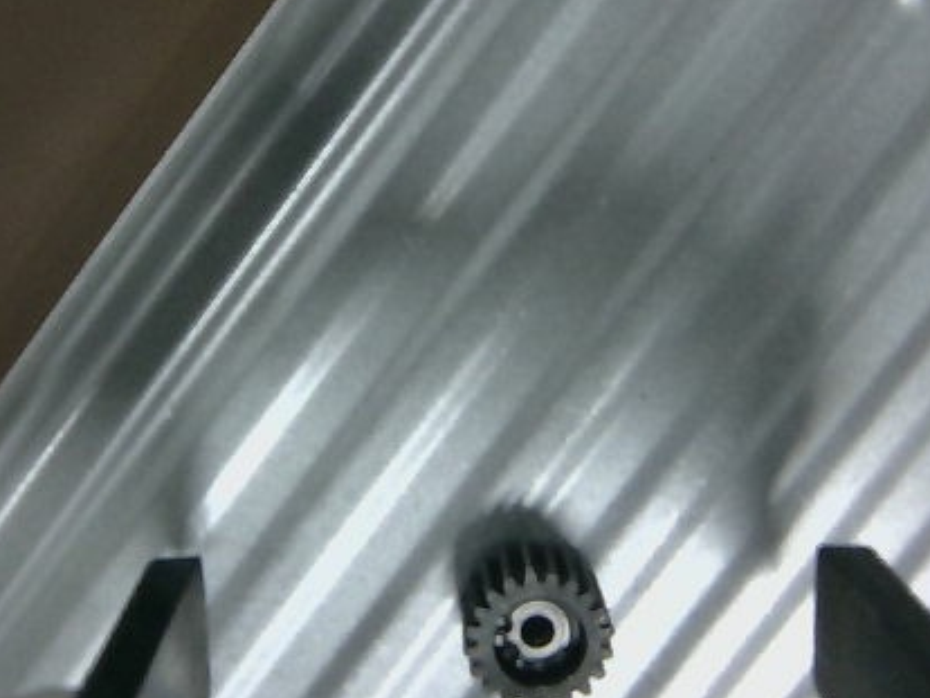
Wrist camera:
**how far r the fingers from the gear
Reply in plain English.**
Measured from the fingertips, the gear is 11 millimeters away.

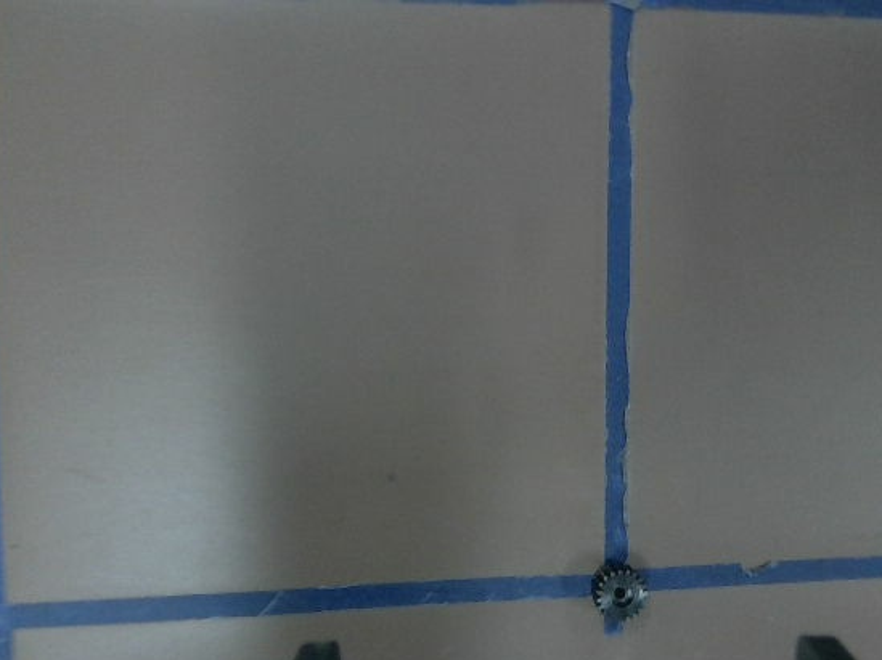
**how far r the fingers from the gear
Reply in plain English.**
Measured from the fingertips, the gear is 156 millimeters away.

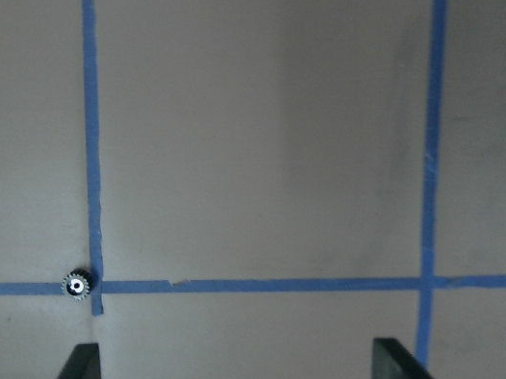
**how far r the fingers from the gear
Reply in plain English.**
Measured from the fingertips, the gear is 207 millimeters away.

